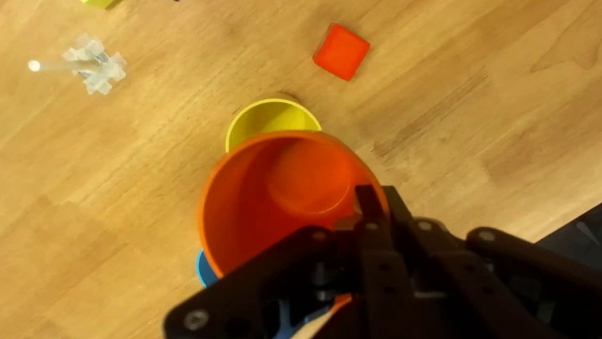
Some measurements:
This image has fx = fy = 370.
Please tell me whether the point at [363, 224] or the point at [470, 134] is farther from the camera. the point at [470, 134]
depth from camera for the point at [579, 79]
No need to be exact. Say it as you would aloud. thirty-six centimetres
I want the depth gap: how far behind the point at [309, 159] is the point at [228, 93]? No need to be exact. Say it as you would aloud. fourteen centimetres
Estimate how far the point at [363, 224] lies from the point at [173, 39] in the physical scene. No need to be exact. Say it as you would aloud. twenty-eight centimetres
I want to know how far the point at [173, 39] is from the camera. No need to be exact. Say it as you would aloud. thirty-four centimetres
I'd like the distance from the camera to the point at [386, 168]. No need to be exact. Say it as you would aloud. thirty-nine centimetres
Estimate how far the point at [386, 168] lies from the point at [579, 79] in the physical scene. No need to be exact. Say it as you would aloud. twenty-one centimetres
